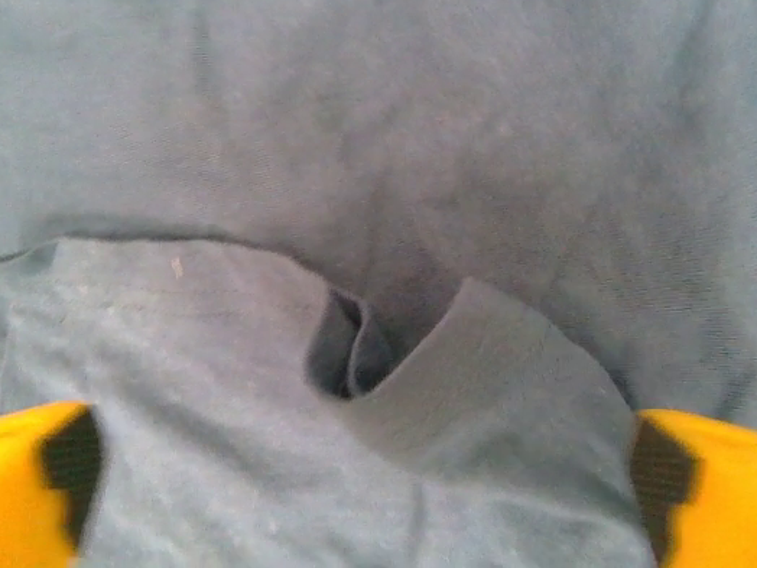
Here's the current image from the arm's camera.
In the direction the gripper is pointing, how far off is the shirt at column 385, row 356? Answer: 3.4 centimetres
